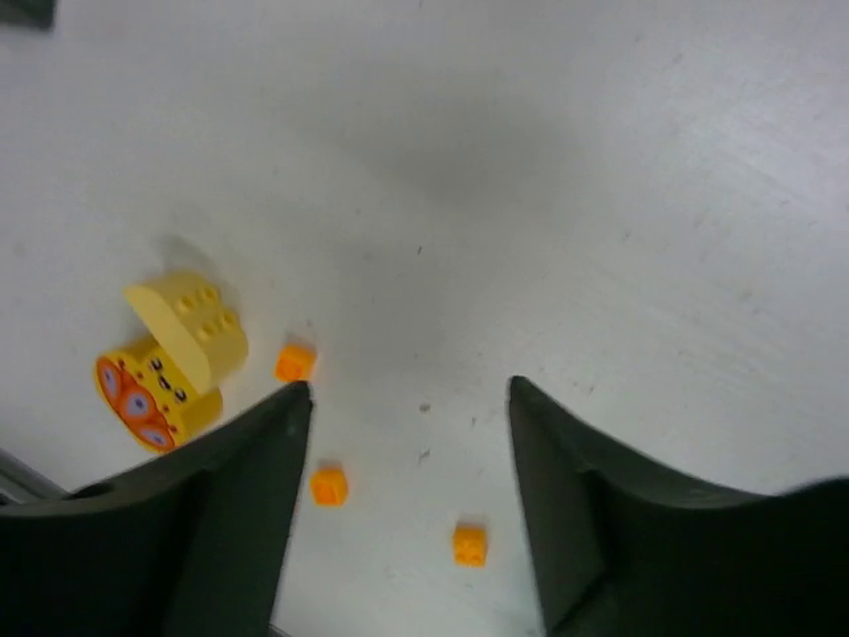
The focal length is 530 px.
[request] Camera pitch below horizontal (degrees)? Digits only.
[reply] 65
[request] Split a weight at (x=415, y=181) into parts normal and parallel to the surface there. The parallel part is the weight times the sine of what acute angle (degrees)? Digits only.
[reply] 0
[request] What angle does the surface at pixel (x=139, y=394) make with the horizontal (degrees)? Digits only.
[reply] 2
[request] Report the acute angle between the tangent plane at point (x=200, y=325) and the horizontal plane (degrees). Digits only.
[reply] 75
